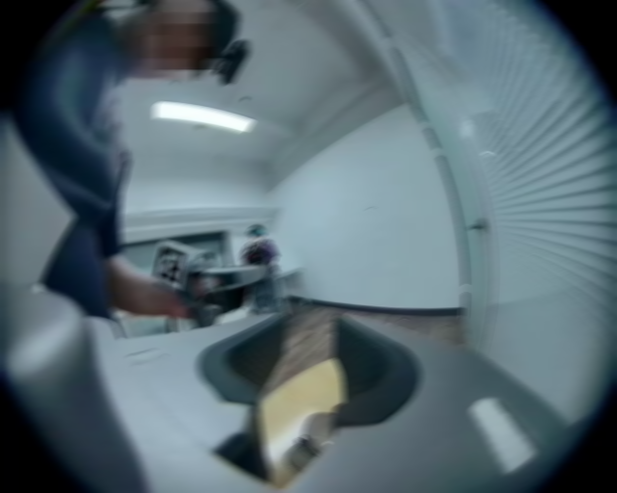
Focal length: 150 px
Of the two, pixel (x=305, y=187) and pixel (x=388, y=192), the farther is pixel (x=305, y=187).
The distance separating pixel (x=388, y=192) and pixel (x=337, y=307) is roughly 1.84 meters.
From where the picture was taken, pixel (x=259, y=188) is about 3.21 meters away.
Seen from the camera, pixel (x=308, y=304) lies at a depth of 2.69 meters.
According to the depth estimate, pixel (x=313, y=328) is 1.82 meters from the camera.
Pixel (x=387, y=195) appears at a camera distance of 1.52 meters.
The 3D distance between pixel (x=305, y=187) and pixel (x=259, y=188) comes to 1.36 meters.
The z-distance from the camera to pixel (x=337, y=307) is 2.24 meters.
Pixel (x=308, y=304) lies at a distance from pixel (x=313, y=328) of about 0.87 meters.
